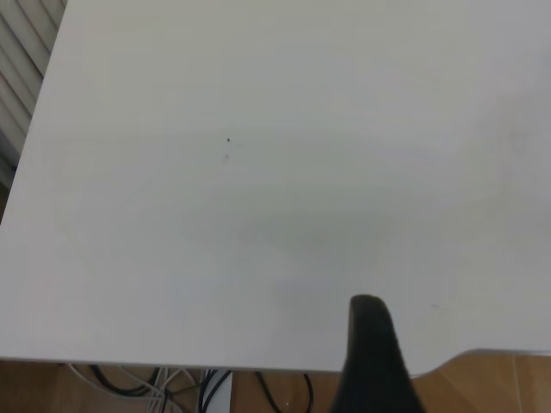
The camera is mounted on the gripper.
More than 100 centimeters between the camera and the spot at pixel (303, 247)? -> no
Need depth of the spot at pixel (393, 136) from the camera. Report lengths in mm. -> 565 millimeters
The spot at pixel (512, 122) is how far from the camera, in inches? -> 22.3 inches
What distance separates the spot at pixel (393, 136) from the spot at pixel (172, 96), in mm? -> 248 millimeters
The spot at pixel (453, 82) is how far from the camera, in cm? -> 59.0 centimeters
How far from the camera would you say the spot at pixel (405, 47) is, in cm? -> 61.2 centimeters
